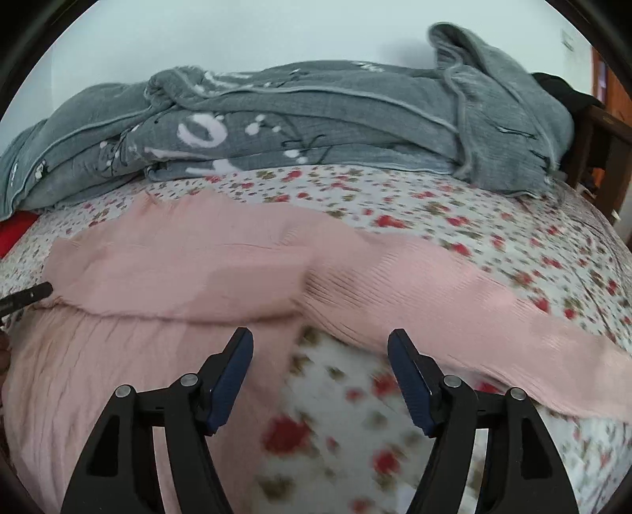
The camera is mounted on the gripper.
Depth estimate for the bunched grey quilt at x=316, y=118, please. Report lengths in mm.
332 millimeters
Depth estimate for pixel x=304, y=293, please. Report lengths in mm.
159 millimeters
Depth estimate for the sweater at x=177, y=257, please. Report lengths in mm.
199 millimeters
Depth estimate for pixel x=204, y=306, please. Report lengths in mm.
153 millimeters
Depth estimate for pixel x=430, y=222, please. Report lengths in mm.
251 millimeters
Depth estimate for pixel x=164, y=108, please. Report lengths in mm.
339 millimeters
